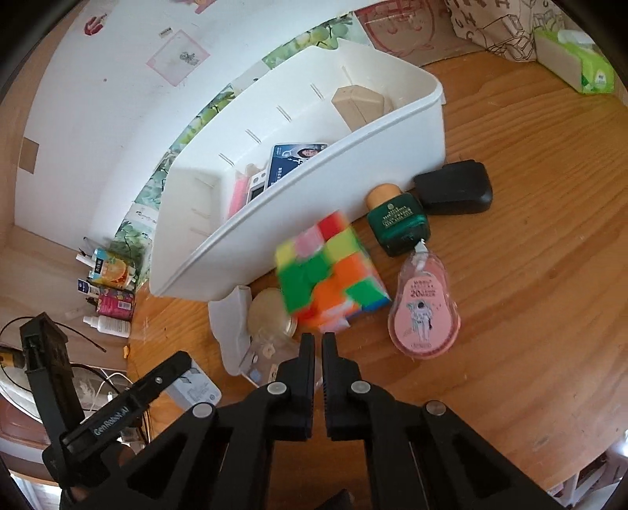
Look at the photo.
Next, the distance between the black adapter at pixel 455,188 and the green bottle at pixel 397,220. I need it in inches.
2.2 in.
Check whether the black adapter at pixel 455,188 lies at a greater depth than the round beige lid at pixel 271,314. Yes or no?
No.
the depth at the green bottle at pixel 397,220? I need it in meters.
0.146 m.
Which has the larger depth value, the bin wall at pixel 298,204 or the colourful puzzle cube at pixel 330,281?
The bin wall.
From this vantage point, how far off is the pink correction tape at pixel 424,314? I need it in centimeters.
14.2 cm.
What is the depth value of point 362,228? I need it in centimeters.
20.2 cm.
